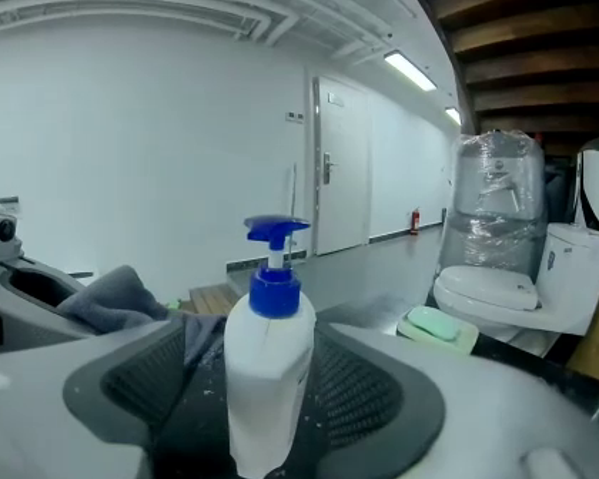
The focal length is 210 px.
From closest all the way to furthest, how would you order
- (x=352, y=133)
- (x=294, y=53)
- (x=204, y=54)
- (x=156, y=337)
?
(x=156, y=337) → (x=204, y=54) → (x=294, y=53) → (x=352, y=133)

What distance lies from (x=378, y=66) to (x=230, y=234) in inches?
128.21

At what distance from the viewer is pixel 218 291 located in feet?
5.614

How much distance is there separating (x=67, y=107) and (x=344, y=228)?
2.926 metres

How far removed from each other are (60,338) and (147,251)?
169.1 cm

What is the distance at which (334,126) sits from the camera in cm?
227.0

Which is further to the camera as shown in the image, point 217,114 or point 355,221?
point 355,221

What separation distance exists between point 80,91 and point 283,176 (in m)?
1.872

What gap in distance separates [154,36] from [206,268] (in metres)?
2.055

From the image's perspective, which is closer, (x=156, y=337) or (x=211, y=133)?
(x=156, y=337)

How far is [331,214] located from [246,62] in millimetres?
1795

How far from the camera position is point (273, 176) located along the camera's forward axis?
6.382 feet

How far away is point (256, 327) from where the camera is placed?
0.363 ft

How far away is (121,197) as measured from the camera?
3.957 feet

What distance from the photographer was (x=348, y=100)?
2.357m

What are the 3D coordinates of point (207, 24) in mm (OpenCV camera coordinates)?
(-705, -1909, 1254)

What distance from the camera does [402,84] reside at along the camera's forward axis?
3.117 meters

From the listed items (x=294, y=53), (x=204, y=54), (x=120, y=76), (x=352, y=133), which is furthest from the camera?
(x=352, y=133)

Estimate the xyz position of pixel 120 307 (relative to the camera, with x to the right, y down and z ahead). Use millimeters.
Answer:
(-109, 46, 104)

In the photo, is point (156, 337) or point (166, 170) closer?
point (156, 337)

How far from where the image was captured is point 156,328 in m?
0.077

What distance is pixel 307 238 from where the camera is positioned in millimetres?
2318

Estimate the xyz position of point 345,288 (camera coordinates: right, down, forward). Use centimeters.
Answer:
(39.5, 41.4, 185.0)
